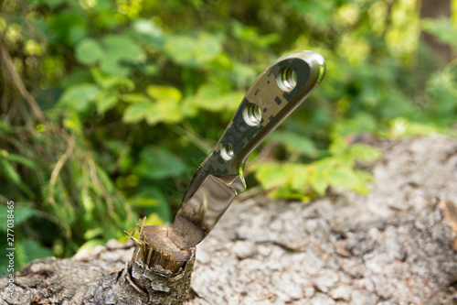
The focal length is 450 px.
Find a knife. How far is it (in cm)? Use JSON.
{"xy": [242, 142], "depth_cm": 31.0}
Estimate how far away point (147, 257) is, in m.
0.322
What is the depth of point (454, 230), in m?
0.404
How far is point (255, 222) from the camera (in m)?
0.456
